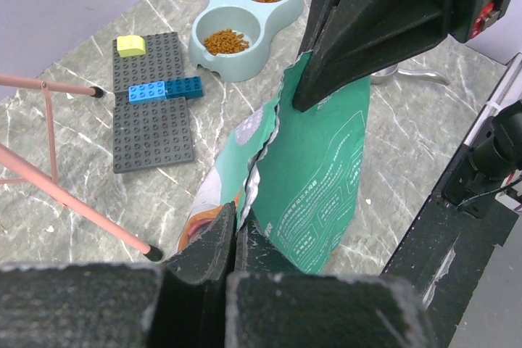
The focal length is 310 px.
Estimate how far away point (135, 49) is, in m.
0.582
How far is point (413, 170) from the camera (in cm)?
52.7
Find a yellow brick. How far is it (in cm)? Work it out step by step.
Pixel: (130, 44)
Endpoints: (116, 47), (145, 44)
Span in pixels = √((145 − 116)² + (47 − 44)²) = 29 px
Actual span ≈ 5.2 cm
Depth = focal length × actual span ÷ span in pixels = 310 × 5.2 ÷ 29 = 55.6 cm
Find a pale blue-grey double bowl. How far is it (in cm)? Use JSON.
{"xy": [235, 68], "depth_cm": 57.3}
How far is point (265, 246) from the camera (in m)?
0.095
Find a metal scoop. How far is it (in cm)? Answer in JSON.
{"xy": [410, 72], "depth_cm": 60.8}
